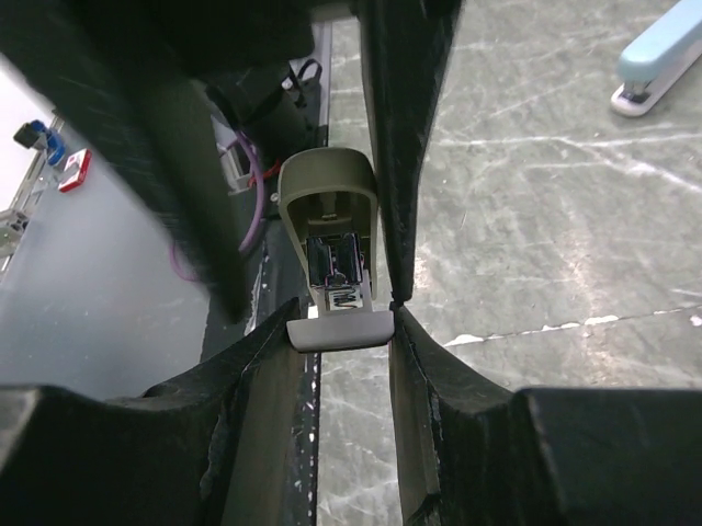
### How far is point (683, 44) from me, looking through this camera?
31.1 cm

### I'm wondering how far point (234, 261) is from point (544, 117).
34.2 cm

### How far is point (35, 87) from where the picture was taken?
7.9 cm

### What is the depth value of point (234, 261)?
12.6 cm

### Is point (136, 144) in front of point (544, 117), as seen from the camera?
Yep

